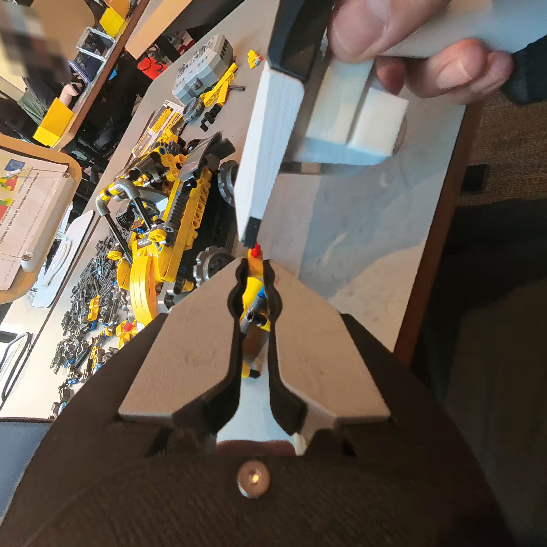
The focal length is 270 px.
Query: What is the distance between the camera and the spot at (124, 175)?
Result: 19.2 centimetres
Query: What distance is the yellow toy vehicle at (163, 232) from the camera at?
Result: 18.3 centimetres
Query: Camera distance of the spot at (20, 428)?
Result: 26.7 centimetres
Query: How do the spot at (245, 79) and the spot at (103, 88) compare, which is closer to the camera?
Result: the spot at (245, 79)
